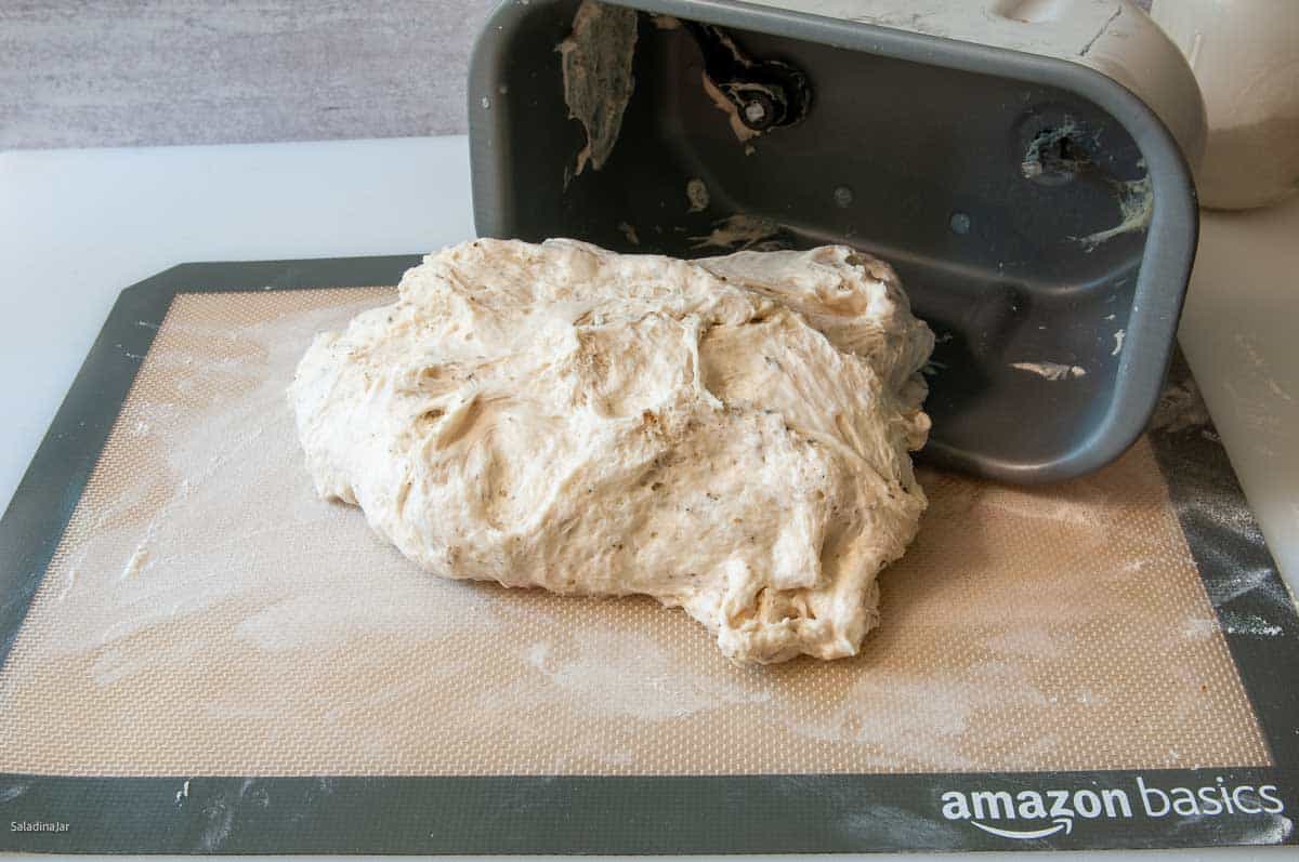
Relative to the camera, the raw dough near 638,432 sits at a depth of 57.1 centimetres.
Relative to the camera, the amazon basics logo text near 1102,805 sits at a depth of 54.2 centimetres.
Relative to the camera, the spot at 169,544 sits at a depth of 63.2 centimetres.
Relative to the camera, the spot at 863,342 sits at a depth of 61.7 centimetres.
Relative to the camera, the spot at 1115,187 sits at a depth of 66.1 centimetres.
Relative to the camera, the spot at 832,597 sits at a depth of 57.0 centimetres.
